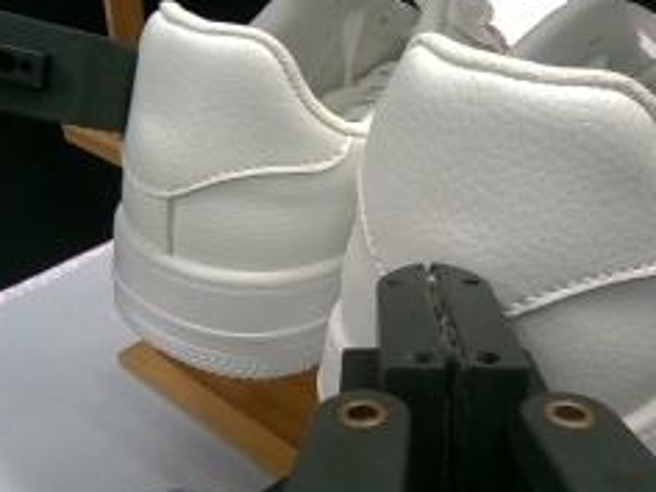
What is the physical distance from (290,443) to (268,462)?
0.02 metres

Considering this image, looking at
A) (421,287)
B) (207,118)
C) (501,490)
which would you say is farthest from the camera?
(207,118)

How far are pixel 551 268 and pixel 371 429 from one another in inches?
1.56

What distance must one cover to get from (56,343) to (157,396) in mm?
106

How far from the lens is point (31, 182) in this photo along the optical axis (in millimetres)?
1215

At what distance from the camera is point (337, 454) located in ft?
0.20

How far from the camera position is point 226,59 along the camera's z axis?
0.17 meters

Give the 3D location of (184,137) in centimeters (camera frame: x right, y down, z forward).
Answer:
(-4.0, -3.0, 17.7)

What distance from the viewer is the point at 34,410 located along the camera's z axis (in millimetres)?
431

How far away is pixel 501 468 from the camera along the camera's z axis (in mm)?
73

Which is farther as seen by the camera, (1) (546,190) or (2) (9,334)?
(2) (9,334)

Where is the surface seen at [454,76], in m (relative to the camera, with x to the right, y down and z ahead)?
(0.019, -0.025, 0.089)

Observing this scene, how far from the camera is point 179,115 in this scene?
17.6 centimetres

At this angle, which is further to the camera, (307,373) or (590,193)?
(307,373)

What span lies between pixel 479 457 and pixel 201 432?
366mm

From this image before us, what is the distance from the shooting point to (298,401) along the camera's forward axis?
1.401 feet

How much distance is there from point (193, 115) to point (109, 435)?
0.31m

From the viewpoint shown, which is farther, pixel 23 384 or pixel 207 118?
pixel 23 384

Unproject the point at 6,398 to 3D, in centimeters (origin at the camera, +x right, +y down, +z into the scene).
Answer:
(-22.6, 10.9, 43.9)

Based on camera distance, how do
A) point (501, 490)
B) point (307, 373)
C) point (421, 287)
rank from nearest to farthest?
1. point (501, 490)
2. point (421, 287)
3. point (307, 373)

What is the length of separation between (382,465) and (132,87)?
0.498 ft

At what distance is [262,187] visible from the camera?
0.18 meters

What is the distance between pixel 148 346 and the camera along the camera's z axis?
471mm
